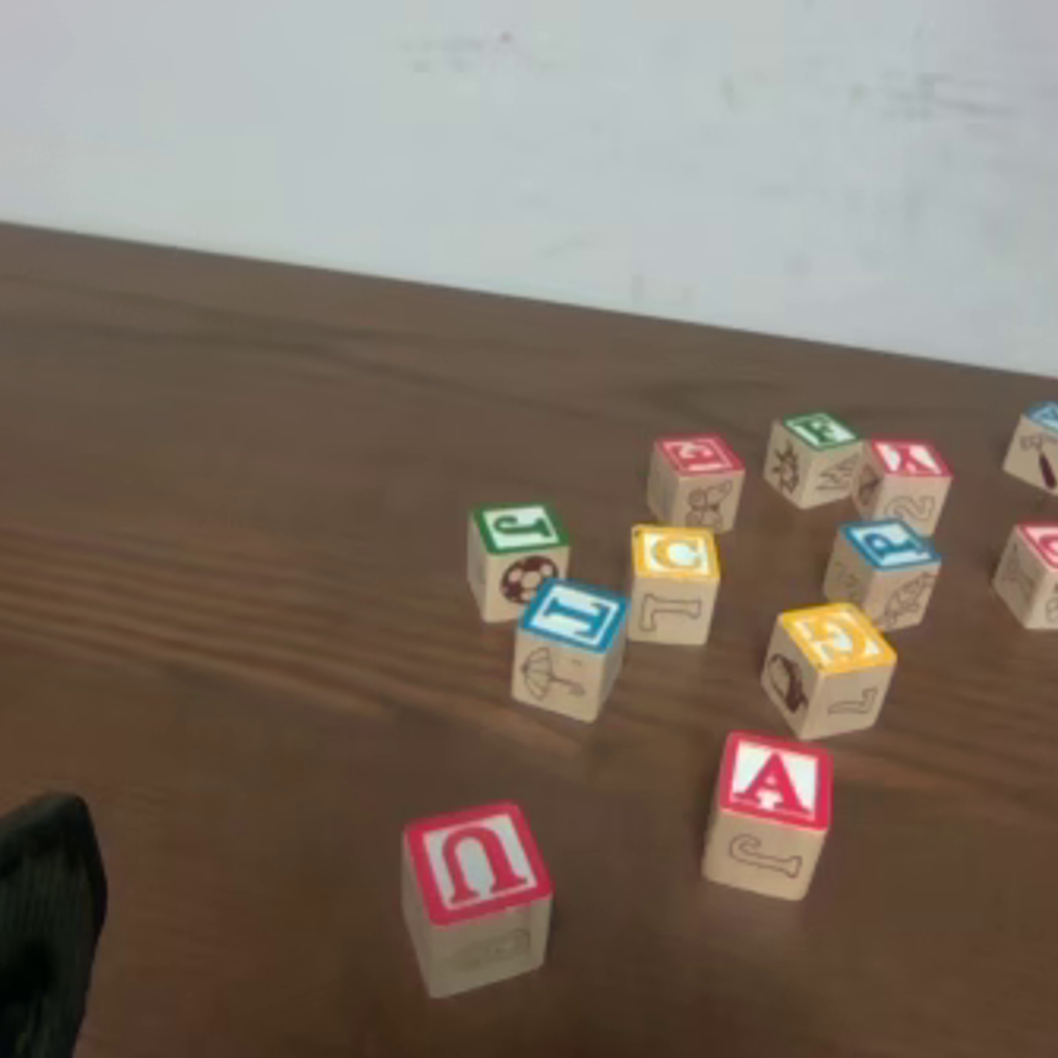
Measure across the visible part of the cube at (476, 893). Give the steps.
Physical span ≈ 4.1 cm
Endpoints: (454, 817), (501, 978)
Span in pixels = sqrt((501 - 454)^2 + (978 - 817)^2) = 168 px
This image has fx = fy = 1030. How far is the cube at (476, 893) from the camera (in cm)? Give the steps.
Distance = focal length * physical span / span in pixels = 1030 * 4.1 / 168 = 25.1 cm
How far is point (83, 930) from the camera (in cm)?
9.5
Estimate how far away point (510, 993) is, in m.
0.254
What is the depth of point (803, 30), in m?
0.529
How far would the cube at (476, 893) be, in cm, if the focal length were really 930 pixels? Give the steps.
Distance = focal length * physical span / span in pixels = 930 * 4.1 / 168 = 22.7 cm
